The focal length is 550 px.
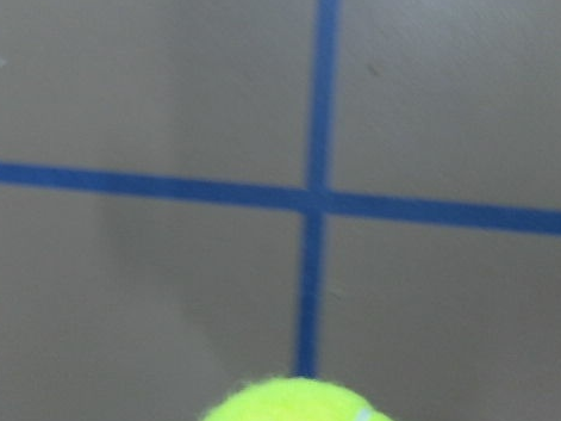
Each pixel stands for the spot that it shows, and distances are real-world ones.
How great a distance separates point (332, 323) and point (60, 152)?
151mm

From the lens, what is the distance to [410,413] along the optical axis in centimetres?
24.1

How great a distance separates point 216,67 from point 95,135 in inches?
2.60

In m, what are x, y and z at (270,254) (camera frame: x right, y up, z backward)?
(-0.004, -0.020, -0.248)

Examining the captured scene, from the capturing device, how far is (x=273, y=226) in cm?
24.9

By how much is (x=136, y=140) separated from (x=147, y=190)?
0.080 ft

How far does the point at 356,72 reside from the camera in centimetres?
24.8

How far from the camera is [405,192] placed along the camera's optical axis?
244mm

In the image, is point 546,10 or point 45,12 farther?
point 45,12

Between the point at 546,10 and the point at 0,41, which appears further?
the point at 0,41

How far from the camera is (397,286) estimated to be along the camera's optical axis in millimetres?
243

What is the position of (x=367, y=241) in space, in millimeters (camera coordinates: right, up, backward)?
(38, -14, -245)

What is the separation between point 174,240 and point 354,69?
113mm

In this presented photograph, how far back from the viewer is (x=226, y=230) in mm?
250

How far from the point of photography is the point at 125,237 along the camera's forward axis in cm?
25.5

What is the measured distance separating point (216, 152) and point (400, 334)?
0.378 feet

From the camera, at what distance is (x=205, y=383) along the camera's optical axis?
249 mm

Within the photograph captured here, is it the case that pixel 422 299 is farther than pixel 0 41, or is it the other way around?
pixel 0 41

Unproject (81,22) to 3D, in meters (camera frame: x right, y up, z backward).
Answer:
(-0.096, 0.091, -0.259)

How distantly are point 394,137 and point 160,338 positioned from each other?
140 millimetres

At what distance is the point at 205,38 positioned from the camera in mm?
254
